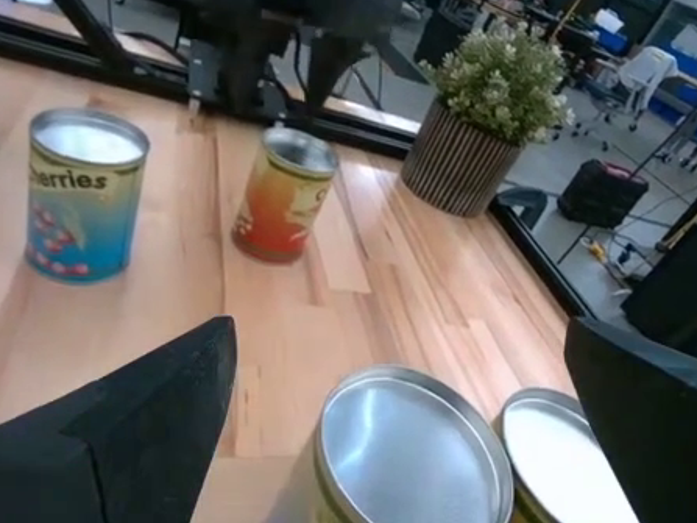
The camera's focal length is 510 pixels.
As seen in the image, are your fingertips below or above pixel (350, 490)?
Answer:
above
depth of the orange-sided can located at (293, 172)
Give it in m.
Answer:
0.391
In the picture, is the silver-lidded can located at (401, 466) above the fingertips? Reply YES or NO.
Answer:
NO
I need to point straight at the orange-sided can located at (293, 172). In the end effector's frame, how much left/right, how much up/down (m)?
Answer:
0.064 to the left; 0.027 down
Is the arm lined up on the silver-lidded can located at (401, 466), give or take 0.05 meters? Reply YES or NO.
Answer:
NO
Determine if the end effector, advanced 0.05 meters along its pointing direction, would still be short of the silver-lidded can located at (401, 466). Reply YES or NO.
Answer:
NO
